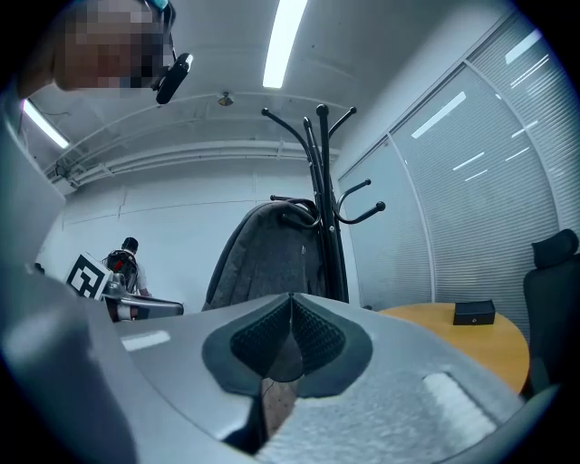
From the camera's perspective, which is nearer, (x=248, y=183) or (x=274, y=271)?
(x=274, y=271)

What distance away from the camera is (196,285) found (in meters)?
1.49

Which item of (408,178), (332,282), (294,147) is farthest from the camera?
(294,147)

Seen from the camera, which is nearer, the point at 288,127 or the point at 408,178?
the point at 288,127

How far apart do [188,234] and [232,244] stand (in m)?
1.91

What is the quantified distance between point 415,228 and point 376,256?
0.59 m

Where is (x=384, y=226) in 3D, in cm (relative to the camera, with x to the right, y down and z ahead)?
(104.8, -1.0, 134.8)

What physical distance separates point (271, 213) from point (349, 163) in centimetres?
197.2

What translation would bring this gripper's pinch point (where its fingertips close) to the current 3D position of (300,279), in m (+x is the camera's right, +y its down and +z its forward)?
(0.027, 0.053, 0.159)

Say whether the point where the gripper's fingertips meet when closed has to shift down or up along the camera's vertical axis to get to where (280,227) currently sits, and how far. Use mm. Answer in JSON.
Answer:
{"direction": "up", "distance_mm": 53}

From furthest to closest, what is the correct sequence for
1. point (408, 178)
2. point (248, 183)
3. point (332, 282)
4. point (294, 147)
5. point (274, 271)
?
1. point (248, 183)
2. point (294, 147)
3. point (408, 178)
4. point (332, 282)
5. point (274, 271)

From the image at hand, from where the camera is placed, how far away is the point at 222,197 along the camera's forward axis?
1.85m

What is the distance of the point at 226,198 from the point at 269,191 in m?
0.66

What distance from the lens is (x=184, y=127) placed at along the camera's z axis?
1479 millimetres

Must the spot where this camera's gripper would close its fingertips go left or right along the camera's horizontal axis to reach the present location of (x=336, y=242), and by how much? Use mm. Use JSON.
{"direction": "right", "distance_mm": 113}

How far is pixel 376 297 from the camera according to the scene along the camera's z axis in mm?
1444

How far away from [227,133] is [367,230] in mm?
2428

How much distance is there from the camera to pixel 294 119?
181.8cm

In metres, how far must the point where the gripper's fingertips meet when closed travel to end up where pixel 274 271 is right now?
0.14

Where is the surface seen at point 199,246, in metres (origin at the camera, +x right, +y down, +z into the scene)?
(-1.210, 0.254, 1.621)

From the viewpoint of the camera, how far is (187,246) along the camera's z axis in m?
1.57

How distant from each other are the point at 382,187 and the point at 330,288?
1503 millimetres

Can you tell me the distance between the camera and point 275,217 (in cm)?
26.5

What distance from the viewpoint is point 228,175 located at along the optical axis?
1941 mm

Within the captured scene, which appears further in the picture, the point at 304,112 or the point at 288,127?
the point at 304,112

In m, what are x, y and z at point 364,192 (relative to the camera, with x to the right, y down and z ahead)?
(0.943, -0.438, 1.589)

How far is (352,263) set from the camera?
1.84m
